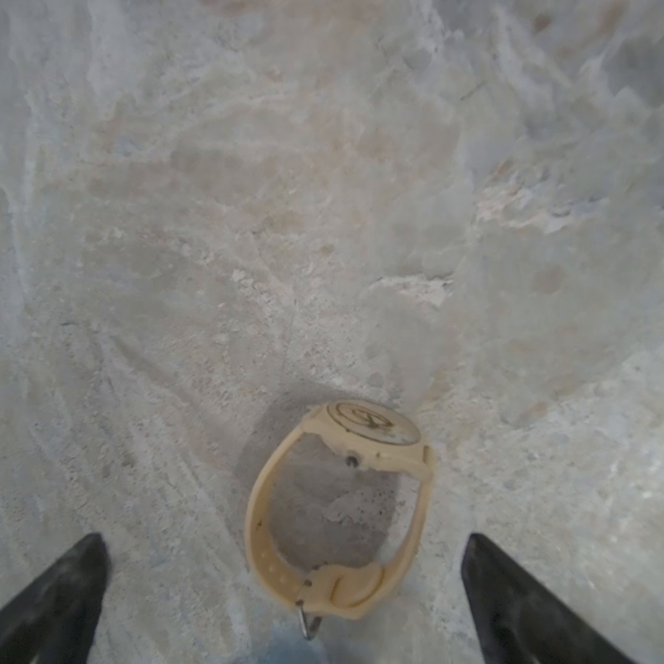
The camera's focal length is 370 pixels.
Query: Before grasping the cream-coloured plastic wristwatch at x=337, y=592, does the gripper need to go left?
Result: No
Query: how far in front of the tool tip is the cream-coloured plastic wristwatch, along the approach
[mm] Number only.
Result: 12
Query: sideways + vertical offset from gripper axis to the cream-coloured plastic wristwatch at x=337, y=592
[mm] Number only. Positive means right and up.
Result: (17, -38)
